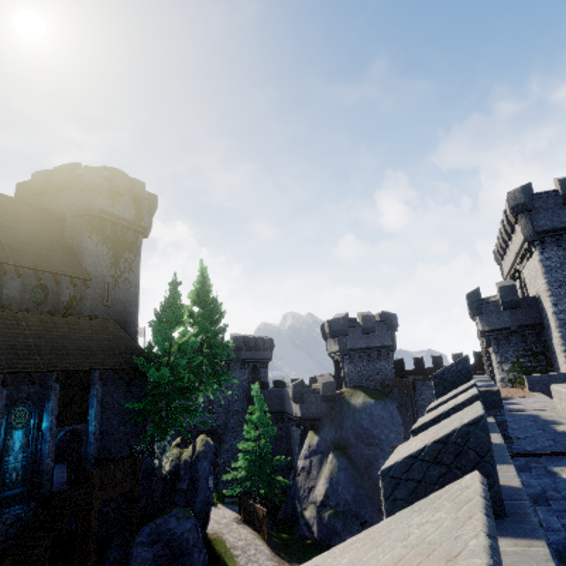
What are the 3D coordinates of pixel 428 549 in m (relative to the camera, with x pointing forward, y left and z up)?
(1.82, -0.55, -0.98)

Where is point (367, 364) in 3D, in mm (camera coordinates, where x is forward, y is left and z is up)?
(46073, -8598, -7814)

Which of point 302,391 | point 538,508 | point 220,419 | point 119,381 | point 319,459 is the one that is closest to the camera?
point 538,508

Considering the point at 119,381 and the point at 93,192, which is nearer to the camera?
the point at 119,381

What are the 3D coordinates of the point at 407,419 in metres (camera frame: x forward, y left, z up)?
(46.52, -12.52, -13.21)

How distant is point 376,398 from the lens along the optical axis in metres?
42.8

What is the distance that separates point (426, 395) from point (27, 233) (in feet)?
123

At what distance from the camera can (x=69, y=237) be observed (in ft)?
108

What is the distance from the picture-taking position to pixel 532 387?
97.2ft

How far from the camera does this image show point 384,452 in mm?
40047

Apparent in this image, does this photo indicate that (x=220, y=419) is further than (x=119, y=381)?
Yes

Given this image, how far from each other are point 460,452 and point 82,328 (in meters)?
28.2

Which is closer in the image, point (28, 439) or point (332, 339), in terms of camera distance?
point (28, 439)

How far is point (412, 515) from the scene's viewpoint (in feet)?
7.88

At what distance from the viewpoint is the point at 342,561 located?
2.38 meters

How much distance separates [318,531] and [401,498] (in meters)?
36.8

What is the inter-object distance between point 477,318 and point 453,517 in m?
40.3

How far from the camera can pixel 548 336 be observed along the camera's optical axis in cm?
3296

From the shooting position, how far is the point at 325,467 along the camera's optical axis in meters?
40.7

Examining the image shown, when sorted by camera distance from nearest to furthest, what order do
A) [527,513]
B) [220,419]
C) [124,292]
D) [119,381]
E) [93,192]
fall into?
[527,513] < [119,381] < [93,192] < [124,292] < [220,419]

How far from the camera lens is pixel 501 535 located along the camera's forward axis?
4.37 meters

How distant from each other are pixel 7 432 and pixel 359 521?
85.2ft

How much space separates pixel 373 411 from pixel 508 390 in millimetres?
12696
